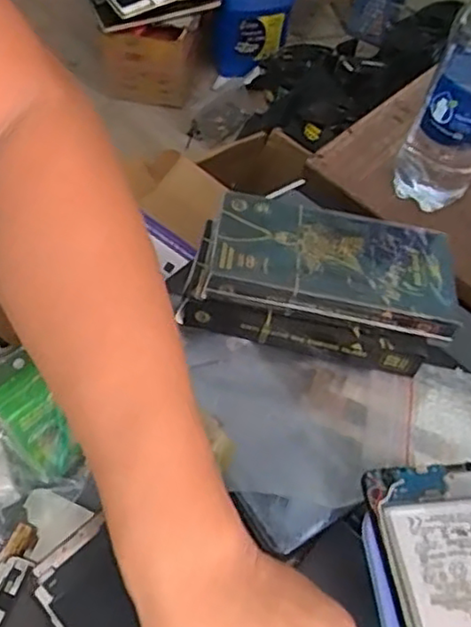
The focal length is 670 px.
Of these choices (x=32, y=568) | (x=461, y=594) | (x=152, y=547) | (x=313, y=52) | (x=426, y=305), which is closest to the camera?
(x=152, y=547)

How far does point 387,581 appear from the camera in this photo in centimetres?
37.1

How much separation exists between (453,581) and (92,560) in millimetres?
209

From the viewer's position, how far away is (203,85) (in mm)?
1754

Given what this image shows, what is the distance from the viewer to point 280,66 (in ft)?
5.542

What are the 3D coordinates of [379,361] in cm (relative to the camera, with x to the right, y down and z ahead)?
(10.4, 3.5, 49.6)

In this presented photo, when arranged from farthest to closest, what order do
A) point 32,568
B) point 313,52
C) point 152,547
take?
point 313,52 > point 32,568 > point 152,547

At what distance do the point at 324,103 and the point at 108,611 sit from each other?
131.7cm

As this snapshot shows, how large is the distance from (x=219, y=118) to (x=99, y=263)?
1453 millimetres

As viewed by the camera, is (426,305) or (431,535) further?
(426,305)

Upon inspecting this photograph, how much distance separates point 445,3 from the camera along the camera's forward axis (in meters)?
1.660

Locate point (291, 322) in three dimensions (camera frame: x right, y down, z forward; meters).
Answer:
(0.040, 0.007, 0.483)

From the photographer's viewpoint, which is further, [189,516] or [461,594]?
[461,594]

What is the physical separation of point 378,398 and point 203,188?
681 mm

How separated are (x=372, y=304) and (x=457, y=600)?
192mm

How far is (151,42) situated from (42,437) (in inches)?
53.51

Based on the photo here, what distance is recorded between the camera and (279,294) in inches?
18.26

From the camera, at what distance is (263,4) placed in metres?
1.588

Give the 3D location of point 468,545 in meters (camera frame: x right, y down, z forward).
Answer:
(0.128, 0.129, 0.381)

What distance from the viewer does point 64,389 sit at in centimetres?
32.2

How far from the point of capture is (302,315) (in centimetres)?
47.9

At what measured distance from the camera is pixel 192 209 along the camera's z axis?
109.9 centimetres
